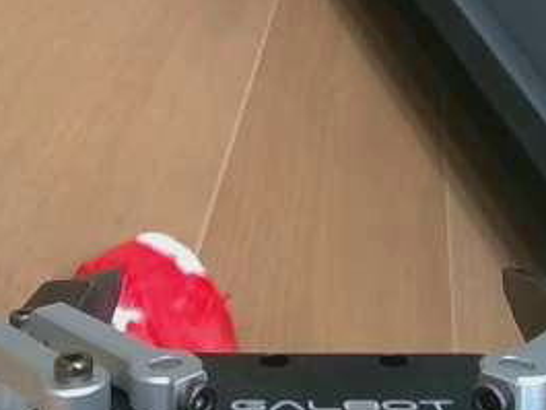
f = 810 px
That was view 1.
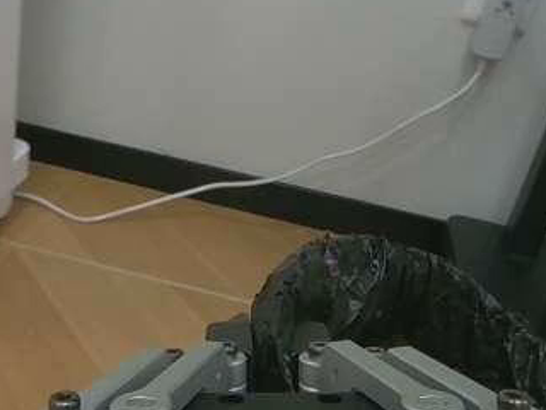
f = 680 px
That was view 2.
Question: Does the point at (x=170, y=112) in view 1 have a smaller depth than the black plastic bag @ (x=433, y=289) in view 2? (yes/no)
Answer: No

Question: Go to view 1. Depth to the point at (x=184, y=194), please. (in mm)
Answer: 353mm

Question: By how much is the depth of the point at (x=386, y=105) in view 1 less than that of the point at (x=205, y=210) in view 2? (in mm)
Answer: 525mm

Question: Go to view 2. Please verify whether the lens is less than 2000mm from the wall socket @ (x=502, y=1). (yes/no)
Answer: Yes

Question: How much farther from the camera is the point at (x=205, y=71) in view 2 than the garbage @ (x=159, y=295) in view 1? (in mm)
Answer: 705mm

